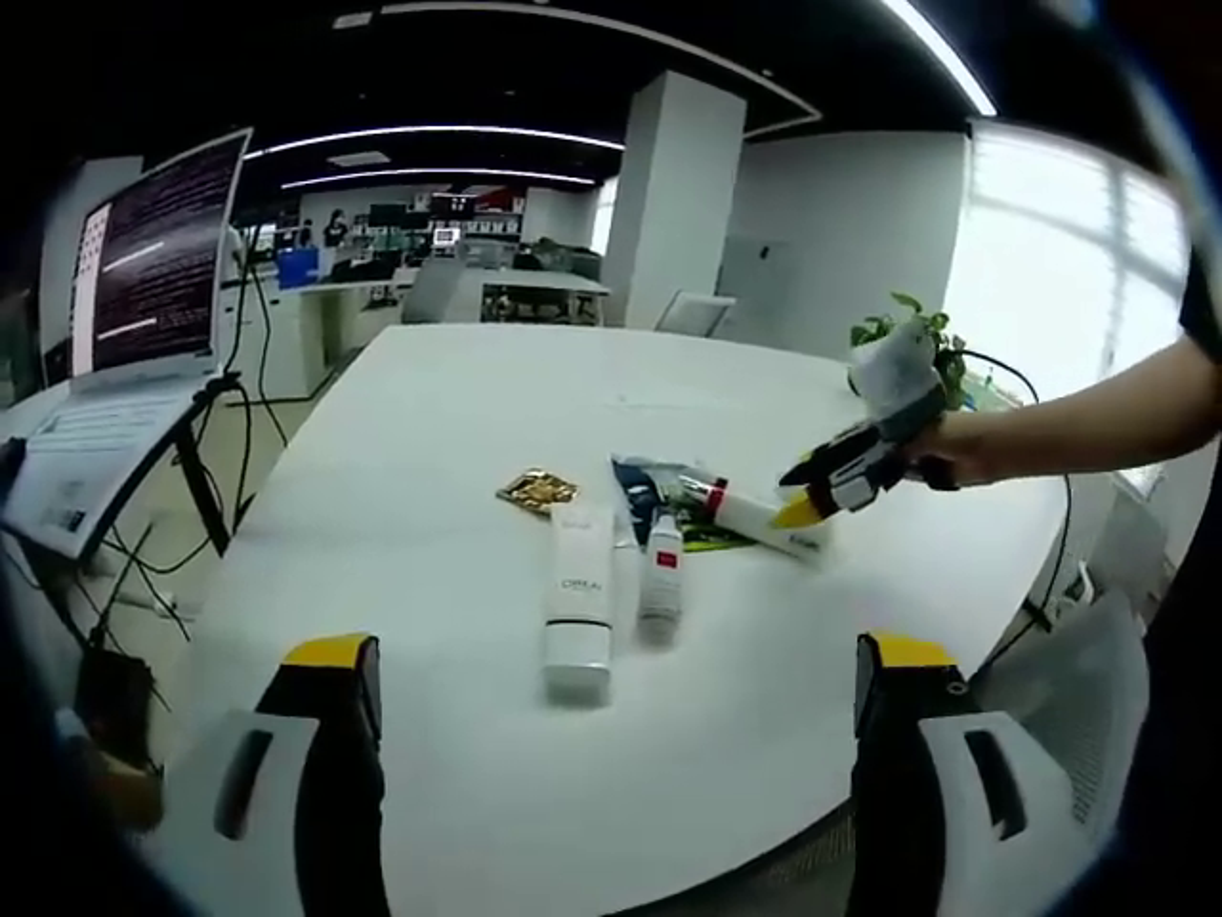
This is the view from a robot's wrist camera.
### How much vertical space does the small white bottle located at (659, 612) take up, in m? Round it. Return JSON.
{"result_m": 0.03}

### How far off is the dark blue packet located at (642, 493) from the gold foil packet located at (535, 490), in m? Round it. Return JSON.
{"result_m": 0.11}

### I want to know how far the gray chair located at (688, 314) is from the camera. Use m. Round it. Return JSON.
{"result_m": 1.36}

